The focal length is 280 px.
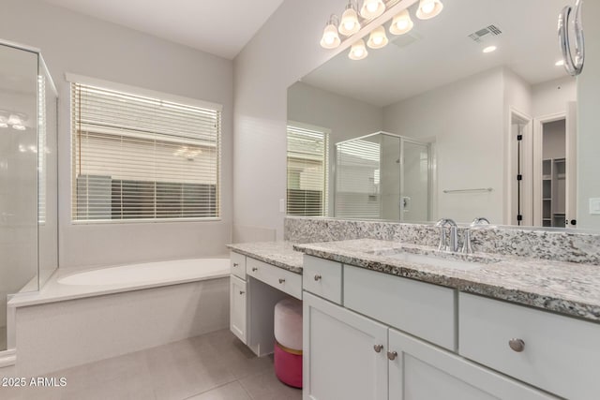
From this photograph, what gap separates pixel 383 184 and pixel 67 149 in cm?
281

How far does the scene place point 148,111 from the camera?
9.88 feet

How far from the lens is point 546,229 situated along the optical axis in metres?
1.06

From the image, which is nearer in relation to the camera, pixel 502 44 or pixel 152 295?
pixel 502 44

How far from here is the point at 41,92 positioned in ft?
7.42

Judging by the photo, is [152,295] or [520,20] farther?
[152,295]

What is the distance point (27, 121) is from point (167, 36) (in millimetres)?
1517

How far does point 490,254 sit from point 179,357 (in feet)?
6.73

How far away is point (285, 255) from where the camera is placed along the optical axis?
169 cm

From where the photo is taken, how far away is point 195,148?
3293 mm

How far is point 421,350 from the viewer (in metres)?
0.84

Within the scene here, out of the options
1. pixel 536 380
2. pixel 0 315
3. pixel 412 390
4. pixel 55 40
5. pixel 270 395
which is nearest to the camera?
pixel 536 380

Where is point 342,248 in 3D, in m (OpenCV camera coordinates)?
(0.19, 0.22, 1.26)

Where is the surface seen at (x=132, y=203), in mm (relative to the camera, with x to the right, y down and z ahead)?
(-1729, 39, 2930)

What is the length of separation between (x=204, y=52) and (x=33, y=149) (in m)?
1.94

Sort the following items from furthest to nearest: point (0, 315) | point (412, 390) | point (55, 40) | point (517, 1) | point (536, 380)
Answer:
point (55, 40) → point (0, 315) → point (517, 1) → point (412, 390) → point (536, 380)

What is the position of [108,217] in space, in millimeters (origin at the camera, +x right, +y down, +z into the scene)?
(-1890, 176, 2795)

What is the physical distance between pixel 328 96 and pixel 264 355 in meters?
1.91

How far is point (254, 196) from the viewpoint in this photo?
2969 millimetres

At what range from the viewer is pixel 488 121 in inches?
48.0

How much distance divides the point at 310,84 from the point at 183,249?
87.7 inches

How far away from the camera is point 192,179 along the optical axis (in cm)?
328

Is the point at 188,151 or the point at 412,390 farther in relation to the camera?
the point at 188,151
